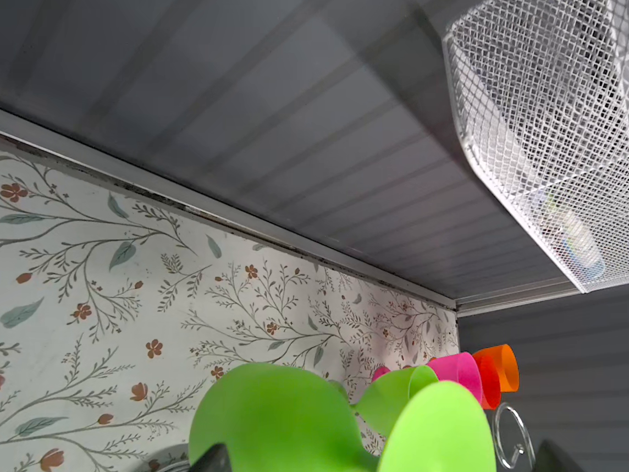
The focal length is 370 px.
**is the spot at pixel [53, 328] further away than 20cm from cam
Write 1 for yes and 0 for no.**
1

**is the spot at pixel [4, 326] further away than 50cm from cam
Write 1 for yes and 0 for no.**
0

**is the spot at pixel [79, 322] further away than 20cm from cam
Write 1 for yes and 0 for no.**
1

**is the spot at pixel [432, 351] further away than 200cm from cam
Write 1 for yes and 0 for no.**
0

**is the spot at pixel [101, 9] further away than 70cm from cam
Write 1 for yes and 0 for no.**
0

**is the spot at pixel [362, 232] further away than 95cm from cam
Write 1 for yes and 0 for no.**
0

